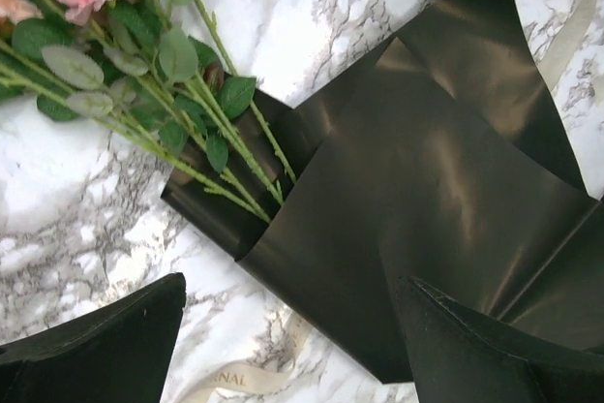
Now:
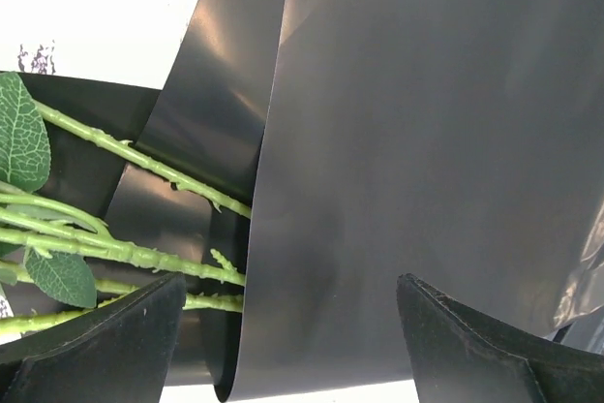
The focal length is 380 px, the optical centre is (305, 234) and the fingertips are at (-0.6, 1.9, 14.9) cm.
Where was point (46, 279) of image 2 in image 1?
[211, 151]
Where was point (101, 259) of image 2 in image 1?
[237, 153]
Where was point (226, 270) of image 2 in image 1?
[278, 193]
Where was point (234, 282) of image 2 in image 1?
[278, 201]
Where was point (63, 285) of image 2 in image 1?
[214, 157]
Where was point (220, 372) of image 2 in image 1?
[243, 250]
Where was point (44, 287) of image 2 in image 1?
[208, 153]
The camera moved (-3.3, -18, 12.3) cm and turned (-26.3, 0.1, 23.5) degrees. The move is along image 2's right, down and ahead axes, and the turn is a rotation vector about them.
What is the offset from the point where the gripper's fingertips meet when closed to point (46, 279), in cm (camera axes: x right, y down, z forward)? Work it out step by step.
Same point in image 1: (211, 151)
Lens distortion: small
With the camera's turn undone = (211, 151) rotated by (26.3, -0.1, -23.5) degrees = (119, -2)
Shift in y = -2 - 279 = -281 px
Pixels from centre = -2 - 234 = -236 px
Depth = (focal length · move down - pixels from centre · move ahead) / shift = (380 · (-18) - (-236) · 12.3) / (-281) = (-6840 - (-2902.8)) / (-281) = -3937.2 / (-281) = 14.0 cm
Right of the camera ≈ -9.7 cm
Down from the camera ≈ 1.7 cm
From the fingertips = (right, down, depth) - fingertips = (-9.7, 1.7, 14.0) - (-0.6, 1.9, 14.9) = (-9.1, -0.2, -0.9) cm
Is that point where the fingertips would close? no
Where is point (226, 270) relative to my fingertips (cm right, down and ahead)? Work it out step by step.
Same point in image 1: (278, 193)
Lens distortion: small
With the camera's turn undone = (278, 193) rotated by (26.3, -0.1, -23.5) degrees = (217, 17)
Shift in y = 17 - 270 = -253 px
Pixels from centre = 17 - 234 = -217 px
Depth = (focal length · move down - pixels from centre · move ahead) / shift = (380 · (-18) - (-217) · 12.3) / (-253) = (-6840 - (-2669.1)) / (-253) = -4170.9 / (-253) = 16.5 cm
Right of the camera = (x - centre x) · depth / focal length = (226 - 305) · 16.5 / 380 = -3.4 cm
Down from the camera = (y - centre y) · depth / focal length = (270 - 234) · 16.5 / 380 = 1.6 cm
From the fingertips = (right, down, depth) - fingertips = (-3.4, 1.6, 16.5) - (-0.6, 1.9, 14.9) = (-2.8, -0.3, 1.6) cm
Is that point where the fingertips would close? maybe
